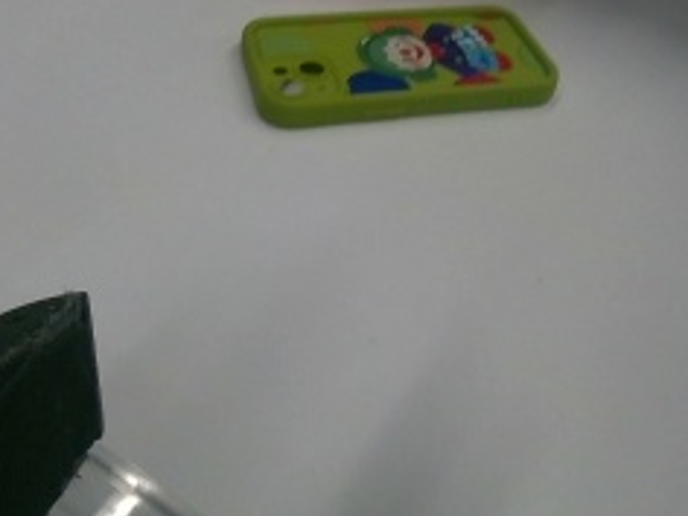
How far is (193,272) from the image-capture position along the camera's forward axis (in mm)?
227

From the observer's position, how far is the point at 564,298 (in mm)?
236

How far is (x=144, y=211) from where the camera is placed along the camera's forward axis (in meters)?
0.24

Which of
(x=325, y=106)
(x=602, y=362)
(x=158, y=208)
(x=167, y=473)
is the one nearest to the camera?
(x=167, y=473)

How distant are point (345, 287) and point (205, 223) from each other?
2.38 inches

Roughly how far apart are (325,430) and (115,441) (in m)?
0.06

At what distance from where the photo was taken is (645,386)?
0.21 m

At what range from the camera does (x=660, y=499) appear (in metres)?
0.19

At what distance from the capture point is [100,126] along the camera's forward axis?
0.27 meters

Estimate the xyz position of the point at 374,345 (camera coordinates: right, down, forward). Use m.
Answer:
(0.010, 0.030, 0.215)

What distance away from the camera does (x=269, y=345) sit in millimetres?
211

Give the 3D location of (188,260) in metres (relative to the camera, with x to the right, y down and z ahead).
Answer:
(-0.057, 0.001, 0.231)

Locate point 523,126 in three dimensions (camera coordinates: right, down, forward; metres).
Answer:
(0.085, -0.062, 0.300)

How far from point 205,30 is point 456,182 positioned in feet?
0.52

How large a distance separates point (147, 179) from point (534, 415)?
0.17 meters

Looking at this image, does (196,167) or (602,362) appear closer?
(602,362)

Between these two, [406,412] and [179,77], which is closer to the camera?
[406,412]

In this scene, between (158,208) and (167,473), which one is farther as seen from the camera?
(158,208)

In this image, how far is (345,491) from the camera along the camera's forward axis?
0.18 m

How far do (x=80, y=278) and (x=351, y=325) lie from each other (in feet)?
0.32

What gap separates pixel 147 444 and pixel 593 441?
0.14 m

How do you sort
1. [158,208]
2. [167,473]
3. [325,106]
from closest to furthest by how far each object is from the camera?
[167,473] → [158,208] → [325,106]

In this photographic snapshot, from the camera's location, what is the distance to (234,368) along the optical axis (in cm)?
20.4
